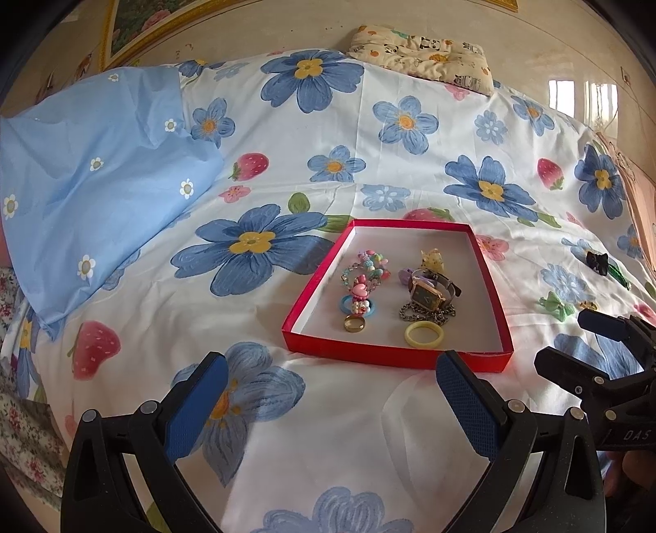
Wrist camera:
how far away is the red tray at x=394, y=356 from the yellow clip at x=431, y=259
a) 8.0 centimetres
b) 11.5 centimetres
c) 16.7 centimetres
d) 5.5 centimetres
c) 16.7 centimetres
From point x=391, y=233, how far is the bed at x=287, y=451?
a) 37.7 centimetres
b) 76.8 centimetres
a) 37.7 centimetres
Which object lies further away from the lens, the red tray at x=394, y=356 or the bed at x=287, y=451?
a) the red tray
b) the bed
a) the red tray
